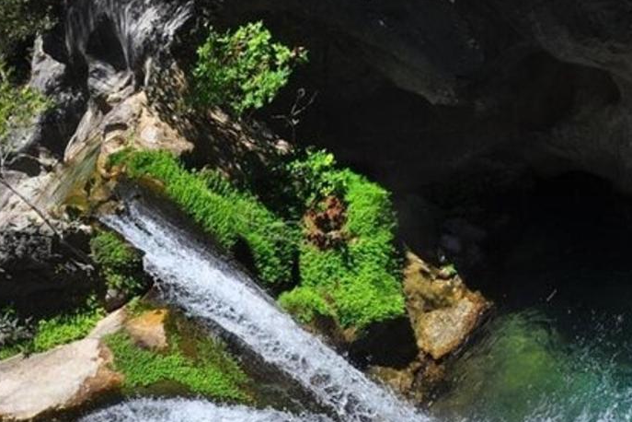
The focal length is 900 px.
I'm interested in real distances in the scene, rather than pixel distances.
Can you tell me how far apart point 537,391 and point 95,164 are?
6.18 meters

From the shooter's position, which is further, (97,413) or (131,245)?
(131,245)

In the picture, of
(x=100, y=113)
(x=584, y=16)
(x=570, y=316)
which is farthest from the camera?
(x=100, y=113)

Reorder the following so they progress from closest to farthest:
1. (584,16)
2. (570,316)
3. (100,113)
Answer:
(584,16) → (570,316) → (100,113)

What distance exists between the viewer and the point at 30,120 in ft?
45.1

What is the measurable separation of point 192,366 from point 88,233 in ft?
8.00

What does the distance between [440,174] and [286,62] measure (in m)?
2.52

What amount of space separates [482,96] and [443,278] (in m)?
2.33

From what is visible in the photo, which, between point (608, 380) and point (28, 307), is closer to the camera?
point (608, 380)

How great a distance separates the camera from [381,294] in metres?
10.9

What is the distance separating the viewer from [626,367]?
9.46m

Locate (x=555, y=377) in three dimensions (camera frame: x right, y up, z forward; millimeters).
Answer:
(2627, -1821, 9729)

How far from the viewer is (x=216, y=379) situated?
9494mm

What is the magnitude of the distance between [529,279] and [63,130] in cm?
787

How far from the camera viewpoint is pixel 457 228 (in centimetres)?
1184

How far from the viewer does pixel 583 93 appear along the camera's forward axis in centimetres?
1075

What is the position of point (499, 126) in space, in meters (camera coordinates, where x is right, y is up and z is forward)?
(2.33, 1.06, 11.46)

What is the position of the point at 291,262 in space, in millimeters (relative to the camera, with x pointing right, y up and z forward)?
(-314, -652, 11469)

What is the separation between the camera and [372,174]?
12.2 meters

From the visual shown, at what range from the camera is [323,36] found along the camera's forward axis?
11.8m

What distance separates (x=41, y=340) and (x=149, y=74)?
3.87m

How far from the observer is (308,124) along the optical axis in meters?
12.4

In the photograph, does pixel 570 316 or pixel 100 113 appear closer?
pixel 570 316
